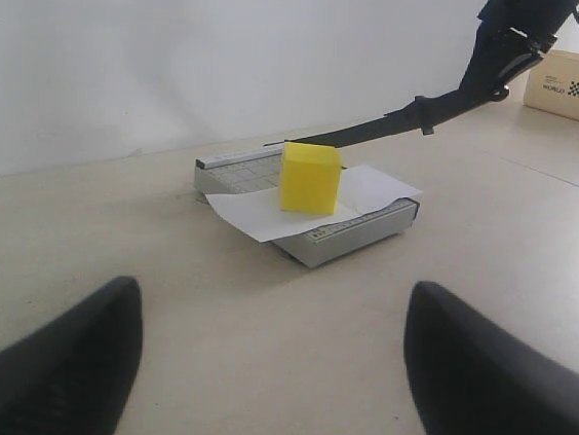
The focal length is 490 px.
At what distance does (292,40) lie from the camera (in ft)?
2.675

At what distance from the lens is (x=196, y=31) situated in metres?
0.698

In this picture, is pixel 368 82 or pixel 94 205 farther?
pixel 368 82

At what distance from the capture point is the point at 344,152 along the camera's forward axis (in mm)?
839

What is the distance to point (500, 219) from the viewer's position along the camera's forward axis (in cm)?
68.3

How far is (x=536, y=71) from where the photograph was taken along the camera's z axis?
4.392 feet

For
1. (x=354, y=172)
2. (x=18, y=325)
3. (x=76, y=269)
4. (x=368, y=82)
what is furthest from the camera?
(x=368, y=82)

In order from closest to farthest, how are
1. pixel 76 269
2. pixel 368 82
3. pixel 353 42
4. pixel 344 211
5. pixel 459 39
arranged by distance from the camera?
pixel 76 269 < pixel 344 211 < pixel 353 42 < pixel 368 82 < pixel 459 39

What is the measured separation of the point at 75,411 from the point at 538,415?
7.1 cm

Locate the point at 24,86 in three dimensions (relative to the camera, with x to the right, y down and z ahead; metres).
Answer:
(-0.322, -0.158, 0.593)

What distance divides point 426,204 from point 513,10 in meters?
0.297

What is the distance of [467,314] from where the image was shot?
10.2cm

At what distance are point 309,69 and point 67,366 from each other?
0.847 m

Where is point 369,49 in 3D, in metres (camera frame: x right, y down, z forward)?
(0.152, -0.321, 0.945)

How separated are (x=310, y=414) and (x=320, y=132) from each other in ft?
2.109

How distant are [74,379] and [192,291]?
1.275 ft

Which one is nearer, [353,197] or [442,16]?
[353,197]

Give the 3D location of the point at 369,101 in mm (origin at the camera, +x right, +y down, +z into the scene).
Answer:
(165, -241, 1023)

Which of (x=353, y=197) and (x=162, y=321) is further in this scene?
(x=353, y=197)

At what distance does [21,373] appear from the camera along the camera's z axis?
72mm

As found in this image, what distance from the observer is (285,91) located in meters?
0.863

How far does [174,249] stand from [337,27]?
0.542 meters

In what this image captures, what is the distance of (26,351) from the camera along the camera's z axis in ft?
0.260
